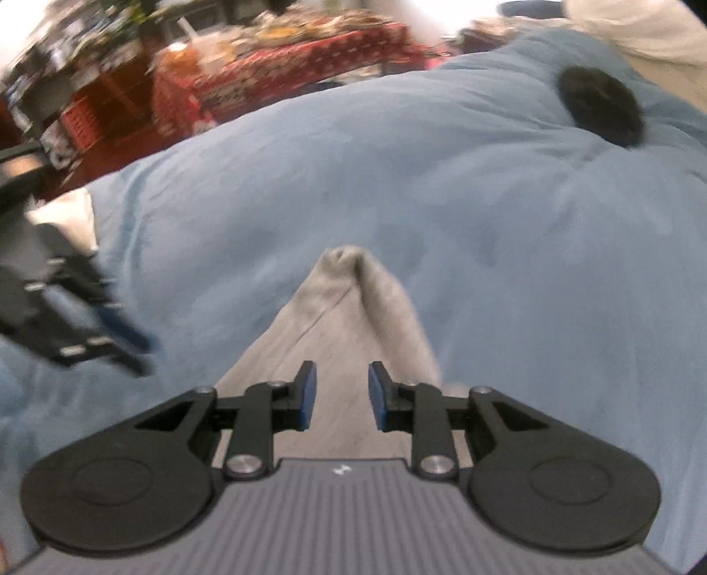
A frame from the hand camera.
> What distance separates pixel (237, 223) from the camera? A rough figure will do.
34 cm
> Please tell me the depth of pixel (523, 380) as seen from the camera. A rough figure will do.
21 cm
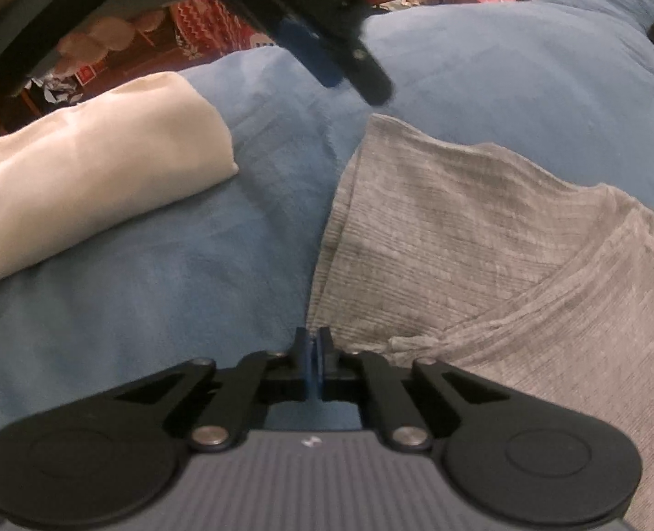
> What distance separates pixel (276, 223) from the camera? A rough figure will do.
20 cm
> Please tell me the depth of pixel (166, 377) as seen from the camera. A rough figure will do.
8 cm
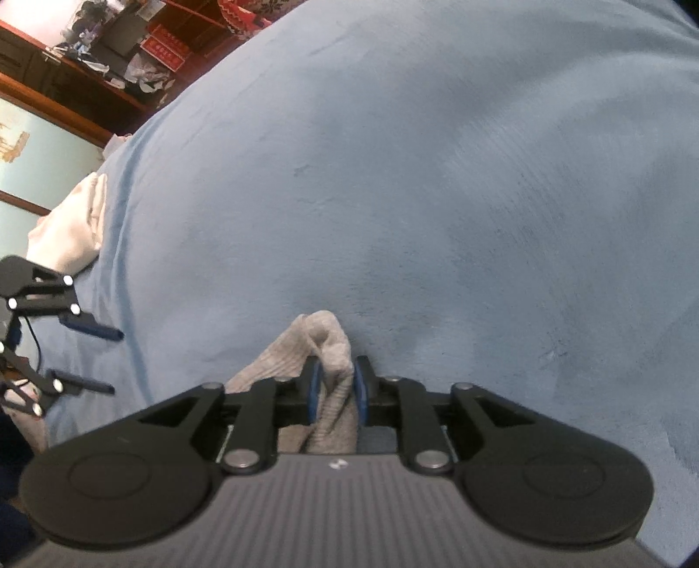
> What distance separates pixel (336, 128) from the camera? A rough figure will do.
20 cm
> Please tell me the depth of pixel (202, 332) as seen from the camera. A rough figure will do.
21 cm
